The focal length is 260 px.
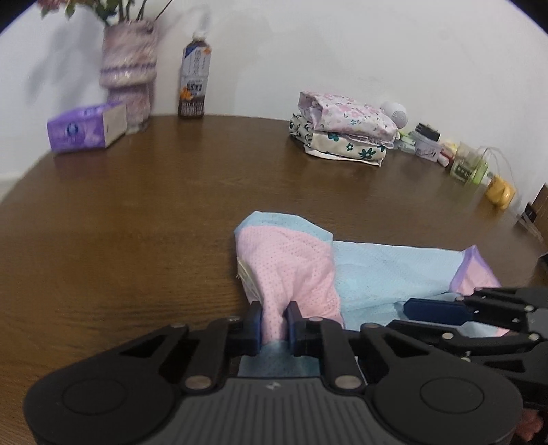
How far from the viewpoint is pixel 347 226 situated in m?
0.292

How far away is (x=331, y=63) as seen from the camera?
1.837 feet

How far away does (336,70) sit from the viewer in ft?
1.878

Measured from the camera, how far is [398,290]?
0.691ft

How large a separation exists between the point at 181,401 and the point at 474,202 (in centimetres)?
71.0

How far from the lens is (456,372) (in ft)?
0.155

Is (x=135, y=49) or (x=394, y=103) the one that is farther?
(x=394, y=103)

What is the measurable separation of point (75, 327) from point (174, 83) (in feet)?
1.915

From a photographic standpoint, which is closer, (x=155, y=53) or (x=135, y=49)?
(x=135, y=49)

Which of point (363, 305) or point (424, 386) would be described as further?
point (363, 305)

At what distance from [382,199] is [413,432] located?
37.2 centimetres

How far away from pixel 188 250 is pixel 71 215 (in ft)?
0.523

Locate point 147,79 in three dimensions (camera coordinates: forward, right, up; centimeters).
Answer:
(43.4, -26.7, 31.2)

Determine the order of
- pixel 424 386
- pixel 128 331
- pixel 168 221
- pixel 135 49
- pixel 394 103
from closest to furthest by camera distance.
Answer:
1. pixel 424 386
2. pixel 128 331
3. pixel 168 221
4. pixel 135 49
5. pixel 394 103

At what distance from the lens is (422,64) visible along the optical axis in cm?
56.3

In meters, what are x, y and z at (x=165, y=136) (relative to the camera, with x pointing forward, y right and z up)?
(0.427, -0.200, 0.163)

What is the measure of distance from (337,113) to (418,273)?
0.291m

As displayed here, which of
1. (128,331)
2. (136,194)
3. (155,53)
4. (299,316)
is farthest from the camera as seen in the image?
(155,53)

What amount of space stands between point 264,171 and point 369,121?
22.0 cm

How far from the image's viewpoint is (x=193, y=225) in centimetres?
24.6

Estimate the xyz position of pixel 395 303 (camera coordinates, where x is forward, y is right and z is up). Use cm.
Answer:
(19.9, 10.8, -7.0)

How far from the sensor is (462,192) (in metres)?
0.534

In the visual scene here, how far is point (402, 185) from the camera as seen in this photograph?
1.427ft
